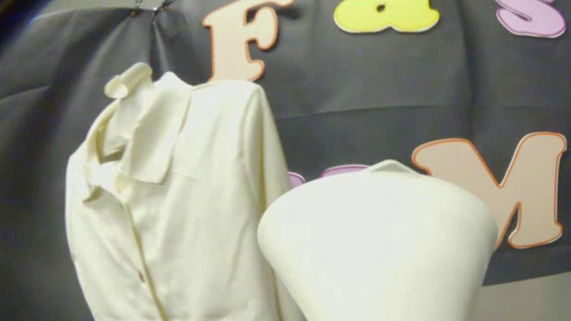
(1) How far away from the viewer does the spot at pixel <371, 114> sit? (in metres) No need to be exact.
Solution: Close to 0.62 meters.
(2) Are the camera and the cream shirt seen at <178, 245> more than 0.7 meters apart? Write 1 for yes and 0 for no. Don't guess: give null if it isn't shown.
Solution: 0
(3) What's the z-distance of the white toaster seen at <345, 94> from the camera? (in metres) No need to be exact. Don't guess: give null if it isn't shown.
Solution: null
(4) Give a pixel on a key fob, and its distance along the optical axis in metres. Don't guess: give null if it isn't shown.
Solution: null
(5) Figure out whether the spot at pixel <203, 219> or the spot at pixel <529, 135> is nearer the camera.
Solution: The spot at pixel <203, 219>, I think.
